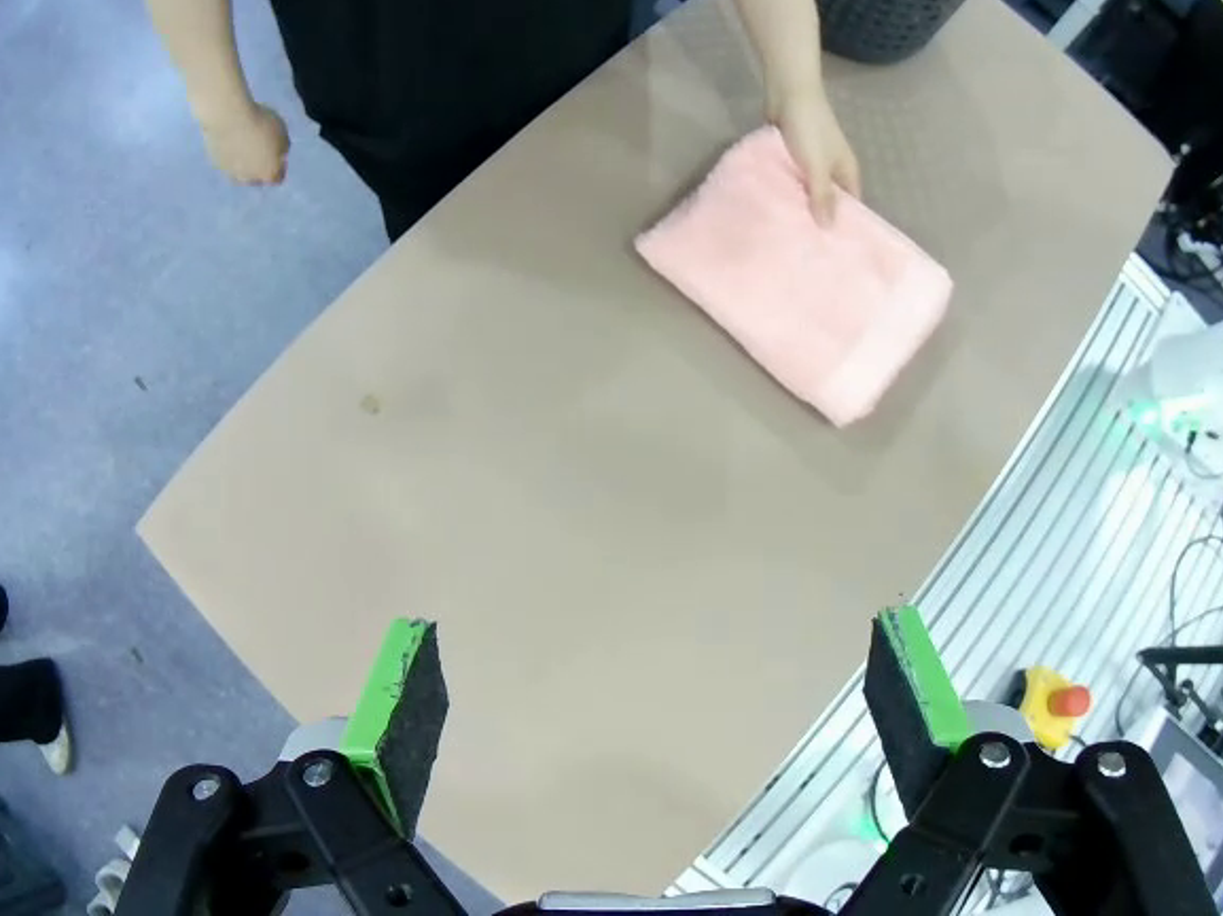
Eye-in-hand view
1. If this photo were flipped left-to-right, on which side would the pink towel at (834, 306) appear, right or left?
left
2. The pink towel at (834, 306) would linger in the frame longest under a pan in which direction, left or right?
right
